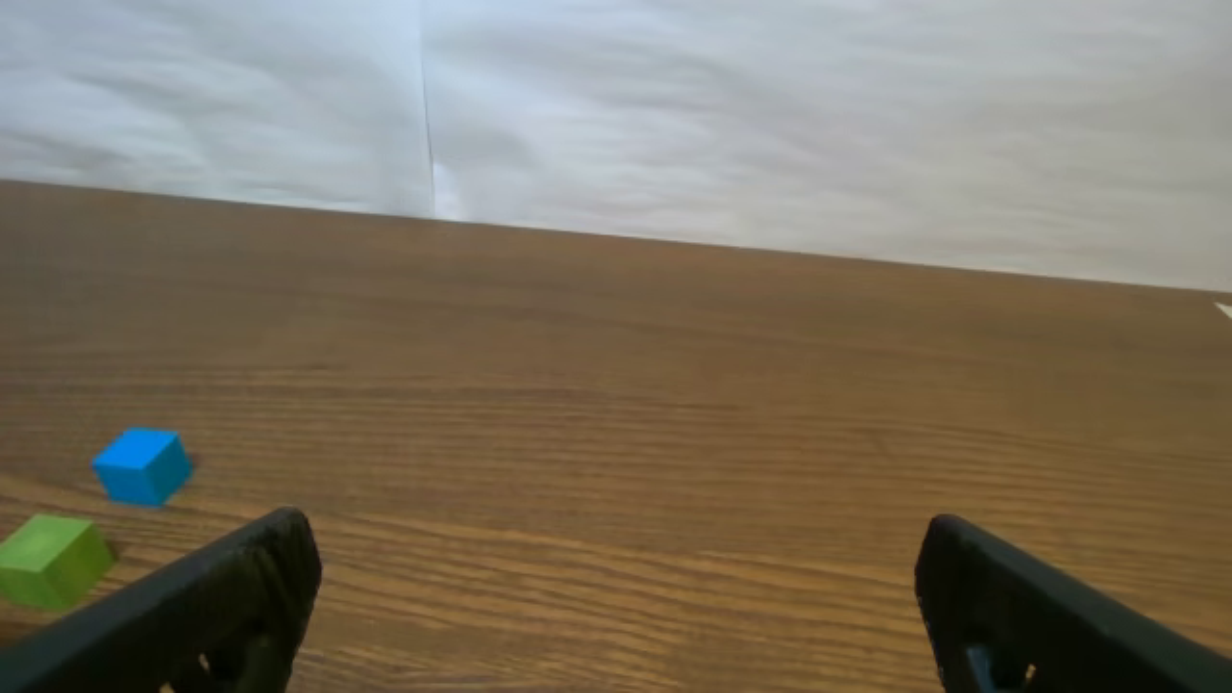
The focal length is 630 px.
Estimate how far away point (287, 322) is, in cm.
46.1
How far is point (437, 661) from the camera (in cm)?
25.5
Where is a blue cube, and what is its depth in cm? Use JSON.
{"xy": [143, 464], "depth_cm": 30.0}
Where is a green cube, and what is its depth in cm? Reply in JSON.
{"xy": [54, 559], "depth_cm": 25.4}
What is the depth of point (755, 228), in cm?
61.6
